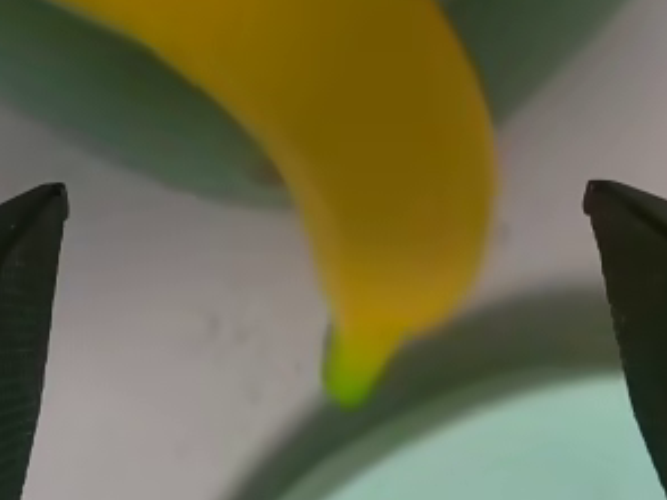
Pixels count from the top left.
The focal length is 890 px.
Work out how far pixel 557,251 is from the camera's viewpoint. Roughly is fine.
about 21 centimetres
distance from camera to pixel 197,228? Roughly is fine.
about 18 centimetres
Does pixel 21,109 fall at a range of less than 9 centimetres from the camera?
no
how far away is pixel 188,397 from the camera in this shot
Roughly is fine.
about 20 centimetres
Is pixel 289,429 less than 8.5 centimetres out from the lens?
no
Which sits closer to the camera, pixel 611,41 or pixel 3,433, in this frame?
pixel 3,433
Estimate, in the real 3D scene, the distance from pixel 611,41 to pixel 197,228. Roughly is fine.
about 10 centimetres
